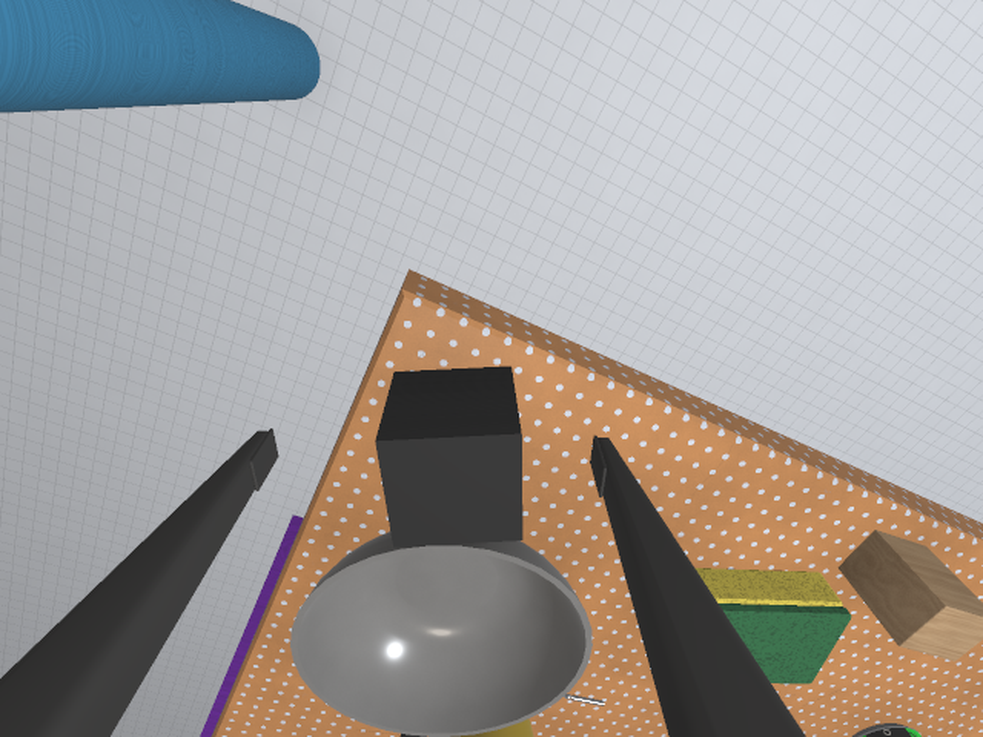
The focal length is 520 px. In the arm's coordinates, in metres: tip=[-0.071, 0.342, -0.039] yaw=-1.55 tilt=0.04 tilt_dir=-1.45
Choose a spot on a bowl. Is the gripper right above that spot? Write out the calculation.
Bowl: at (441, 636)
Going straight down, the gripper lands at: (442, 368)
Error right in the image ≈ -0.004 m
Error up in the image ≈ -0.163 m
Image right, in the arm's axes = (cos(yaw), sin(yaw)) = (cos(-1.55), sin(-1.55)) = (0.021, -1.000)
Image up, in the arm's axes = (-sin(yaw), cos(yaw)) = (1.000, 0.021)
Move = error right · image right + error up · image up = -0.004 · (0.021, -1.000) + (-0.163) · (1.000, 0.021) = (-0.163, 0.001) m
New position = tip + move = (-0.071, 0.342) + (-0.163, 0.001) = (-0.234, 0.343) m
Length of the move = √((-0.163)² + 0.001²) = 0.163 m
Lined up (within 0.02 m)? 0.163 ≥ 0.02, so no
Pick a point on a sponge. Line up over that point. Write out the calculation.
Sponge: at (781, 618)
Going straight down, the gripper lands at: (442, 368)
Error right in the image ≈ 0.164 m
Error up in the image ≈ -0.124 m
Image right, in the arm's axes = (cos(yaw), sin(yaw)) = (cos(-1.55), sin(-1.55)) = (0.021, -1.000)
Image up, in the arm's axes = (-sin(yaw), cos(yaw)) = (1.000, 0.021)
Move = error right · image right + error up · image up = 0.164 · (0.021, -1.000) + (-0.124) · (1.000, 0.021) = (-0.121, -0.167) m
New position = tip + move = (-0.071, 0.342) + (-0.121, -0.167) = (-0.192, 0.175) m
Length of the move = √((-0.121)² + (-0.167)²) = 0.206 m
Lined up already (within 0.02 m)? 0.206 ≥ 0.02, so no
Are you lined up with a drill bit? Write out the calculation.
Drill bit: at (584, 699)
Going straight down, the gripper lands at: (442, 368)
Error right in the image ≈ 0.083 m
Error up in the image ≈ -0.235 m
Image right, in the arm's axes = (cos(yaw), sin(yaw)) = (cos(-1.55), sin(-1.55)) = (0.021, -1.000)
Image up, in the arm's axes = (-sin(yaw), cos(yaw)) = (1.000, 0.021)
Move = error right · image right + error up · image up = 0.083 · (0.021, -1.000) + (-0.235) · (1.000, 0.021) = (-0.233, -0.088) m
New position = tip + move = (-0.071, 0.342) + (-0.233, -0.088) = (-0.304, 0.254) m
Length of the move = √((-0.233)² + (-0.088)²) = 0.249 m
Lined up (within 0.02 m)? 0.249 ≥ 0.02, so no
